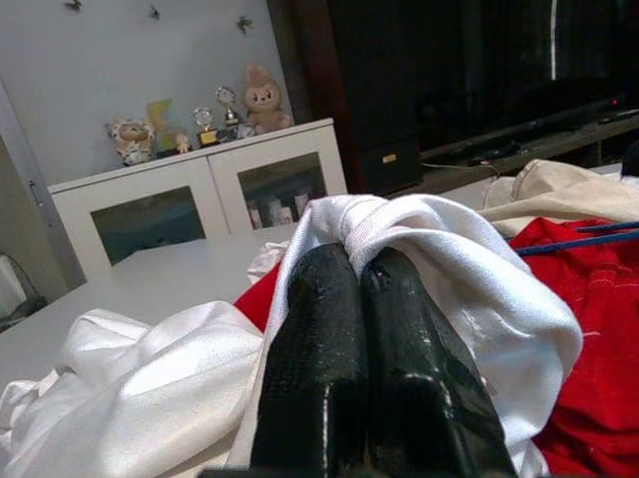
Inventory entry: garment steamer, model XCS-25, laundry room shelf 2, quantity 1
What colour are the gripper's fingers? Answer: The gripper's fingers are black.
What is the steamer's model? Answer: The steamer's model is XCS-25.
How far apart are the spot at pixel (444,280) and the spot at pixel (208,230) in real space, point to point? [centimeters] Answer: about 104.4 cm
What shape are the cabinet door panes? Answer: The cabinet door panes are rectangular.
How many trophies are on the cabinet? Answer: There are two trophies on the cabinet.
